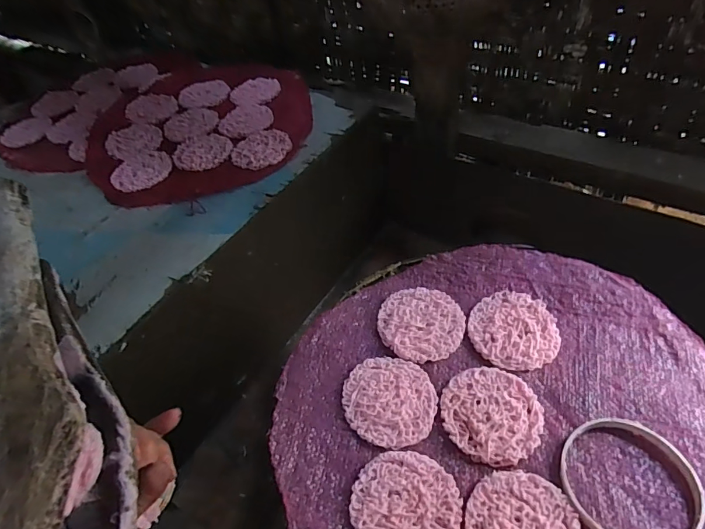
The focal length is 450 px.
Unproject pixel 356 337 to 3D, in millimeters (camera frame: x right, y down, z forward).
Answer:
(4, 71, 431)

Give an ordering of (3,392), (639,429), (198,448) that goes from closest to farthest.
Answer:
(3,392)
(639,429)
(198,448)

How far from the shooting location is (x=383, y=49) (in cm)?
81.2

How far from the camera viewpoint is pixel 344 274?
2.333 ft

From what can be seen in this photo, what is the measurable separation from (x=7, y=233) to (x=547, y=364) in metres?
0.401

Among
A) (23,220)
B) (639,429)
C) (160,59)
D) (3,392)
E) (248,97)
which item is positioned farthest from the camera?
(160,59)

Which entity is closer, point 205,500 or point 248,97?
point 205,500

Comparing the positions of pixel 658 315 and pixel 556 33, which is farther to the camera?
pixel 556 33

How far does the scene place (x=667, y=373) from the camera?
1.220 ft

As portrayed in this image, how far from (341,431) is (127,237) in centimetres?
34.1

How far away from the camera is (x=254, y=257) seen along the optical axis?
0.539 m

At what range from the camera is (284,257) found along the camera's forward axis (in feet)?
1.923

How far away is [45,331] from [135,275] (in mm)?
297

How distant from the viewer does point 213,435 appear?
23.55 inches

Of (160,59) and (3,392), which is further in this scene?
(160,59)

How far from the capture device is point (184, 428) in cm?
53.9

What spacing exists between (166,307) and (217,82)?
0.441 meters

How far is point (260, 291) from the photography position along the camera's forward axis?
0.564 metres

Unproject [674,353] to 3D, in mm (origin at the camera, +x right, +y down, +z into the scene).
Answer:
(274, 76, 380)

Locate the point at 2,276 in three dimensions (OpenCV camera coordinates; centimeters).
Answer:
(-17.0, 0.6, 21.7)

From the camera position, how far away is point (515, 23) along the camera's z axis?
662 millimetres

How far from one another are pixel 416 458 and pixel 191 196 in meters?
0.396

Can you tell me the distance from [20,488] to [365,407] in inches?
10.17
